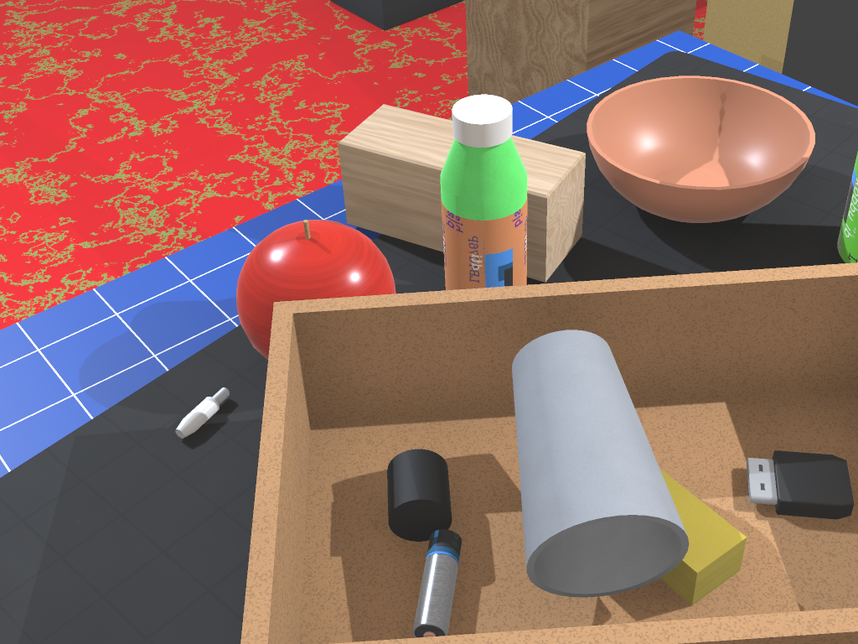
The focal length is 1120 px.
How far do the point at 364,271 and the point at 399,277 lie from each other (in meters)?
0.102

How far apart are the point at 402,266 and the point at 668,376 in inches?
7.32

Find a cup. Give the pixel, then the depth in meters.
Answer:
(588, 474), 0.437 meters

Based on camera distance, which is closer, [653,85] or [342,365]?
[342,365]

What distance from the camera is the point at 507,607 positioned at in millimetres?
478

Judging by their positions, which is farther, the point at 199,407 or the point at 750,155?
the point at 750,155

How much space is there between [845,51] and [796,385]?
1.718ft

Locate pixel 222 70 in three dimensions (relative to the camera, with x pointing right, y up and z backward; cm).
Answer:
(-49.8, 60.8, -271.4)

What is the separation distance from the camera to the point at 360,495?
0.530 m

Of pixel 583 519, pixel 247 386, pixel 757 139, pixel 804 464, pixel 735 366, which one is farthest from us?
pixel 757 139

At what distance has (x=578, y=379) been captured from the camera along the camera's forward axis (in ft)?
1.550

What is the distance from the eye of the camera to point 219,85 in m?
2.651

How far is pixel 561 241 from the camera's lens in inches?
25.82

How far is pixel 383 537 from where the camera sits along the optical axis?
1.675 ft

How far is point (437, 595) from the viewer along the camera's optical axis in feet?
1.533

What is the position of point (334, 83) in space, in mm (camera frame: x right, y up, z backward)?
(-221, 558, -2633)

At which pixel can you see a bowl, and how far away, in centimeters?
(699, 146), 74.2 centimeters

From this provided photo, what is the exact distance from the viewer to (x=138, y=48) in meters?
2.829

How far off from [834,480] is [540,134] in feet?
1.166
